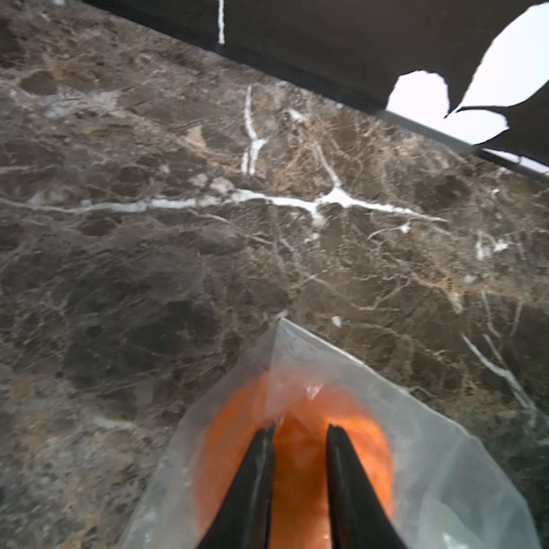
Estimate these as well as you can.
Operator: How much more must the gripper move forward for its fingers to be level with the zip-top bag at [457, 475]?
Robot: 5.4 cm
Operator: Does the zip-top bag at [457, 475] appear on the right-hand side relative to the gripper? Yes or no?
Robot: yes
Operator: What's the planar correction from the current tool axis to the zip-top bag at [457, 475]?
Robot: right 10.2 cm, then down 10.9 cm
